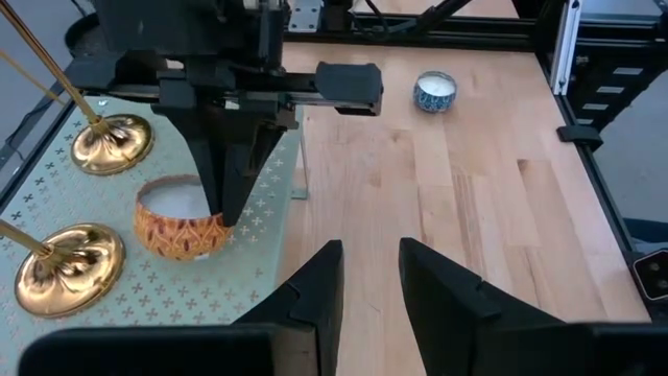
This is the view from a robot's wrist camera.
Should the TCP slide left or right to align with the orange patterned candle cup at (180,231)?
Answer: left
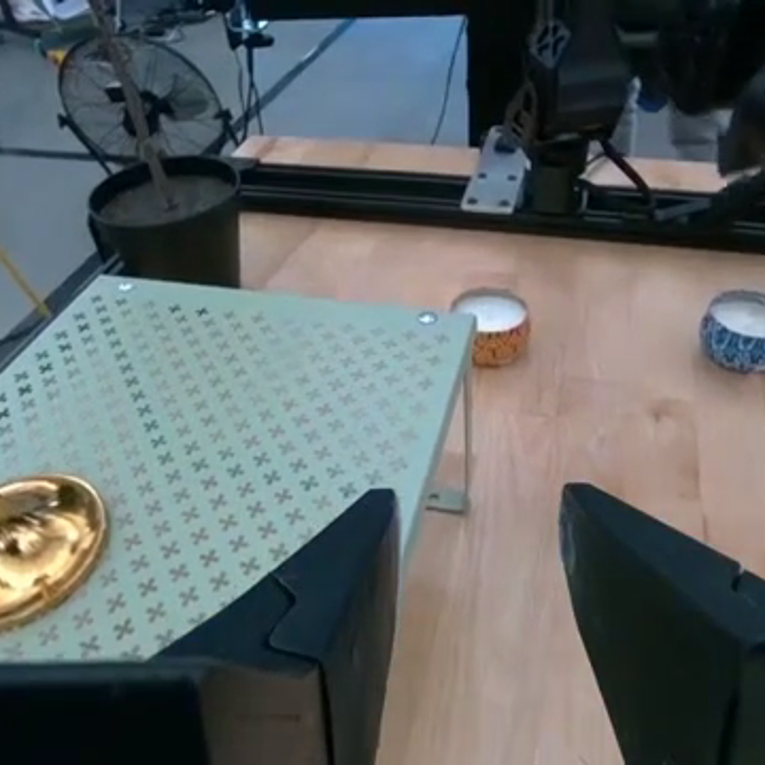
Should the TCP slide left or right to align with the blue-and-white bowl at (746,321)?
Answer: right
